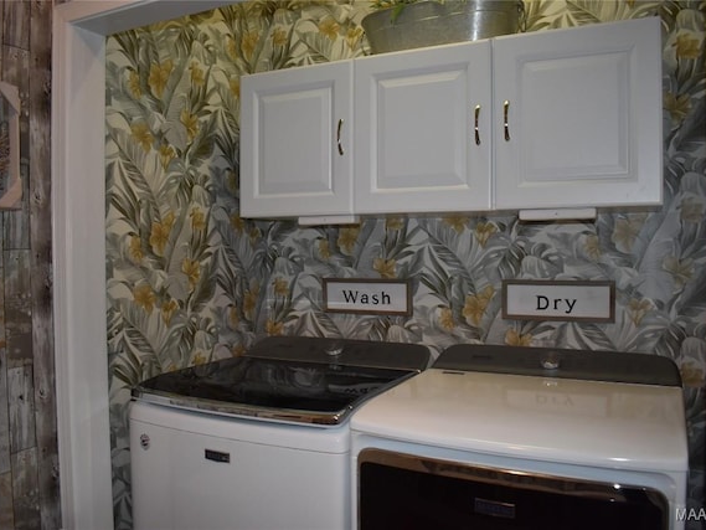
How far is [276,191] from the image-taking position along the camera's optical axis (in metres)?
1.95

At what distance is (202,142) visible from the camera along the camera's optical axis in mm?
2150

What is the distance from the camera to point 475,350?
1919 mm

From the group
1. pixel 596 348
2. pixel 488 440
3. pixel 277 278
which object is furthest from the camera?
pixel 277 278

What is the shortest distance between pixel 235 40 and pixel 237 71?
0.12 meters

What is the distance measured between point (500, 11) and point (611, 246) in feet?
2.65

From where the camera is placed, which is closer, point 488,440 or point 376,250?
point 488,440

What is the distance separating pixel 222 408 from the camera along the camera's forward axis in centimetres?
150

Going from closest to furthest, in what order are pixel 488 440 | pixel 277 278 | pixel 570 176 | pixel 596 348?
pixel 488 440, pixel 570 176, pixel 596 348, pixel 277 278

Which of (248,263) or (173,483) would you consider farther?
(248,263)

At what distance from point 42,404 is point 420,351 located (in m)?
1.18

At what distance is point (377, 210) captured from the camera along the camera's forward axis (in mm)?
1790

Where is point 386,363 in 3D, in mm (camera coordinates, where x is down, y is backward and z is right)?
(342, -1976, 117)

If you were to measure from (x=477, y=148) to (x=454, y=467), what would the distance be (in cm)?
89

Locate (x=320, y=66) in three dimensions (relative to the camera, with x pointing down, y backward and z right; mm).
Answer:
(-652, -1862, -106)

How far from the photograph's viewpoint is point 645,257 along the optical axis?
5.81 ft

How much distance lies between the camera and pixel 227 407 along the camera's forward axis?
1.49 metres

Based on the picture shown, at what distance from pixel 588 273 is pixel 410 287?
0.61 meters

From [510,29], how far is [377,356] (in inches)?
45.4

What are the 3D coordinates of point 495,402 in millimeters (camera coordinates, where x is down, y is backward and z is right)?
(357, -1464, 370)

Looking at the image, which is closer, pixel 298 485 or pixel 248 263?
pixel 298 485

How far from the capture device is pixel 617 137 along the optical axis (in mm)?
1505

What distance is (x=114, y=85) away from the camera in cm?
179
